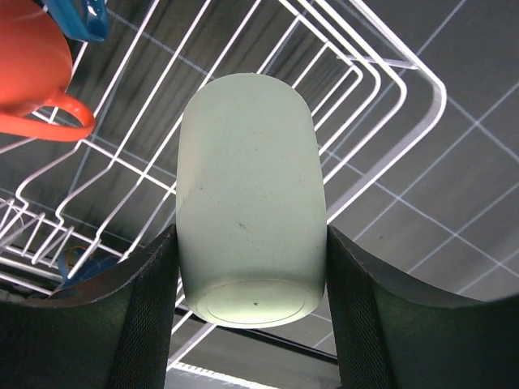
Query: The pale green tumbler stays put; to reach it, must the dish rack at pixel 327,24 move farther from the camera or closer to it?
Options: closer | farther
Result: closer
Query: Would a person carrying the orange mug over to the dish rack at pixel 327,24 have to move it toward the right or the left side of the photo?
Options: left | right
Result: right
Query: Considering the location of the orange mug at pixel 35,53, what displacement along the camera's left/right, up/down and forward/back would the pale green tumbler at pixel 251,207 need to reach it?
Options: right 14.2 centimeters, then up 9.6 centimeters, then forward 9.1 centimeters | left 14.2 centimeters, then up 9.6 centimeters, then forward 9.1 centimeters | right 14.2 centimeters, then down 9.6 centimeters, then forward 9.1 centimeters | left 14.2 centimeters, then down 9.6 centimeters, then forward 9.1 centimeters
Result: left 14.2 centimeters, then up 9.6 centimeters, then forward 9.1 centimeters
Query: Say whether the dish rack at pixel 327,24 appears up or down from the pale green tumbler in the image.
Options: down | up
Result: up
Query: Would you say the pale green tumbler is wider than 2.6 centimeters?
Options: No | Yes
Result: Yes
